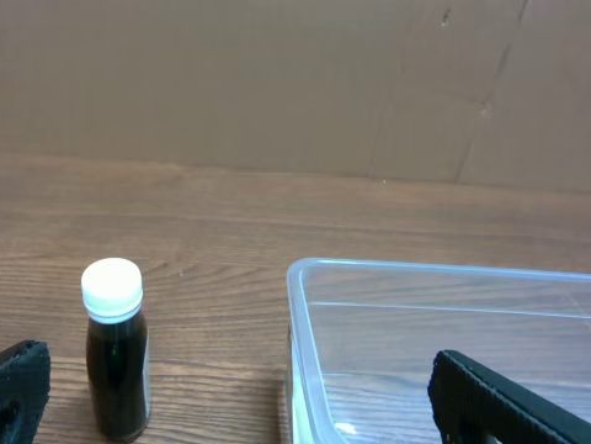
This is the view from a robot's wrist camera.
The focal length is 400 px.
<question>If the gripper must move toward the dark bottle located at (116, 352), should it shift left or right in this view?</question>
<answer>left</answer>
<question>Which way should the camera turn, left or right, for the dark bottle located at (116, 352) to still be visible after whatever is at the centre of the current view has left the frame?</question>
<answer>left</answer>
